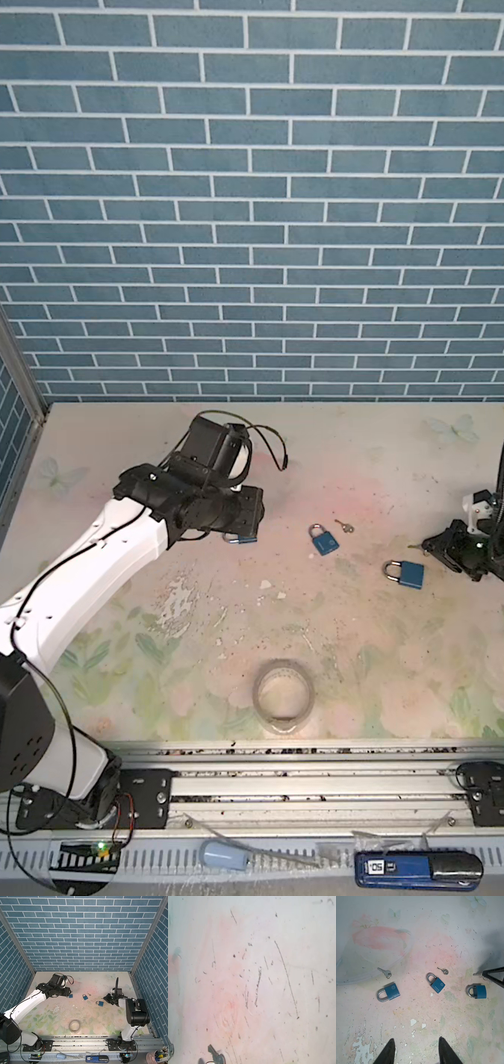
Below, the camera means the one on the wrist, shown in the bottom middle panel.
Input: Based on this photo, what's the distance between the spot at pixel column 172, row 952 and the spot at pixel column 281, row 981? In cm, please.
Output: 27.9
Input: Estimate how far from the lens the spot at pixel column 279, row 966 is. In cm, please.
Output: 13.7
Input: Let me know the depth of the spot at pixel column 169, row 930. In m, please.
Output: 0.386
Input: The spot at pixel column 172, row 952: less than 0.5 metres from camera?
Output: Yes
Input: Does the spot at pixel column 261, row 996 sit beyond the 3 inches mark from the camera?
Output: Yes
